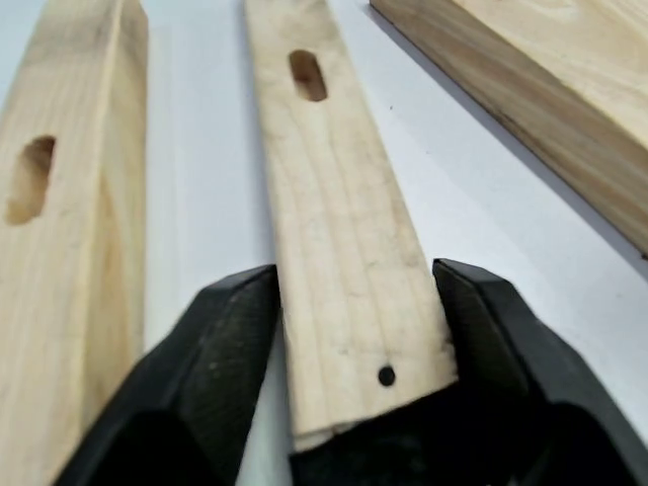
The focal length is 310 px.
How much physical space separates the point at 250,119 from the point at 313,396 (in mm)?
126

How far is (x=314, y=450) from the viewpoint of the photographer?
72mm

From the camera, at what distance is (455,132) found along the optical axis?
5.48 inches

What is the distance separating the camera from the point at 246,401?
74mm

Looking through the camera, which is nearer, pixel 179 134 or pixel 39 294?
pixel 39 294

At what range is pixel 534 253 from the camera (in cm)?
11.1

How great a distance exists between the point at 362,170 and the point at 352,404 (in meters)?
0.068

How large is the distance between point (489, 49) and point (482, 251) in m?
0.091

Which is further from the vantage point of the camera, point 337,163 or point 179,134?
point 179,134

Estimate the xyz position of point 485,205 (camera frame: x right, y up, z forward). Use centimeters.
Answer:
(6.0, 2.1, 12.1)

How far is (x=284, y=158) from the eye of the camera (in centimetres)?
9.9

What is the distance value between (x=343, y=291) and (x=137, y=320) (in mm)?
66

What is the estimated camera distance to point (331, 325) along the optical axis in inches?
2.98

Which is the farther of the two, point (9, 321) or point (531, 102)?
point (531, 102)

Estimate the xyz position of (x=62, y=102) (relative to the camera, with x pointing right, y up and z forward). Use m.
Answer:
(-0.096, 0.055, 0.107)

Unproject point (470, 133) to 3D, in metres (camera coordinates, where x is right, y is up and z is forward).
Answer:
(0.062, 0.057, 0.139)

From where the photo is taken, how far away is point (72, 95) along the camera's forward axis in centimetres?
10.8

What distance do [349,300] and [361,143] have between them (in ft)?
0.180

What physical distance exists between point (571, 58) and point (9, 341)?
20.4 cm

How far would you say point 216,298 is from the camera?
0.070 meters

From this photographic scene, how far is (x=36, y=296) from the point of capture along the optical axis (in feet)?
0.248
